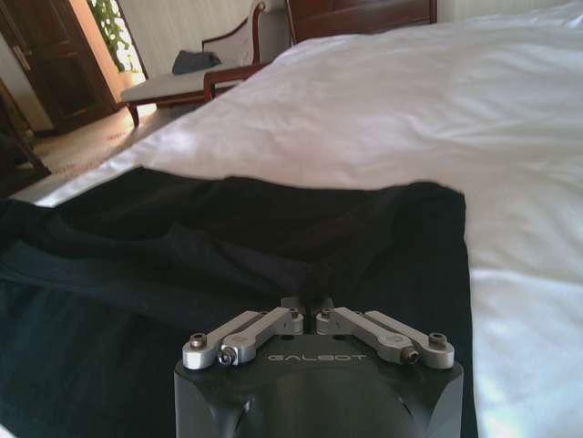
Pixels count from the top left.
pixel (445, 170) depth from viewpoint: 43.4 cm
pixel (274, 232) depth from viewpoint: 36.7 cm
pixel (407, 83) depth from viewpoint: 73.7 cm
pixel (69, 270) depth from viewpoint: 31.1 cm
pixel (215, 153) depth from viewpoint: 63.0 cm
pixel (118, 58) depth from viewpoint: 480.4 cm
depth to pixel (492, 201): 35.3 cm
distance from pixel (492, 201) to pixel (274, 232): 22.0 cm
